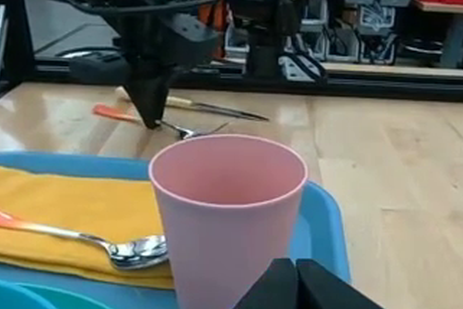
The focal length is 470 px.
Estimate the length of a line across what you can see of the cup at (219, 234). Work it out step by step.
Actual span ≈ 6.8 cm
Opposite edges: (167, 246), (296, 217)
Span in pixels = √((296 − 167)² + (246 − 217)²) = 132 px
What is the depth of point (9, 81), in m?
0.63
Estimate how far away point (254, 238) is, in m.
0.22
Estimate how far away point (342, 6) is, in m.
2.05
